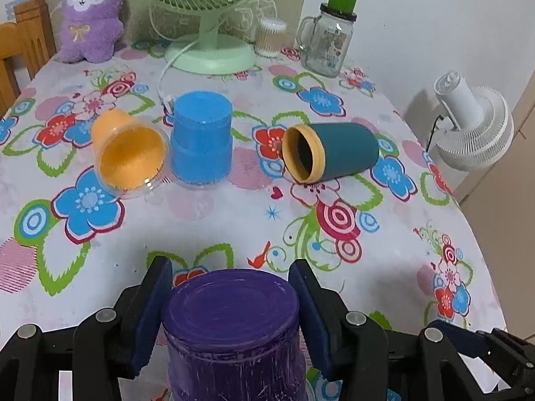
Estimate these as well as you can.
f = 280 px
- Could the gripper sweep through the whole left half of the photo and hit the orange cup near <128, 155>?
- yes
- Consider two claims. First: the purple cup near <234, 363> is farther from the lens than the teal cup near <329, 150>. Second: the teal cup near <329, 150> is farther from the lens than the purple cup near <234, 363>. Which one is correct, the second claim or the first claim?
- the second claim
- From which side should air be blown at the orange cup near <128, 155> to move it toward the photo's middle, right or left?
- left
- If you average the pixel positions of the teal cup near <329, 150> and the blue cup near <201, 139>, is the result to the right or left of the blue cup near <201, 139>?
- right
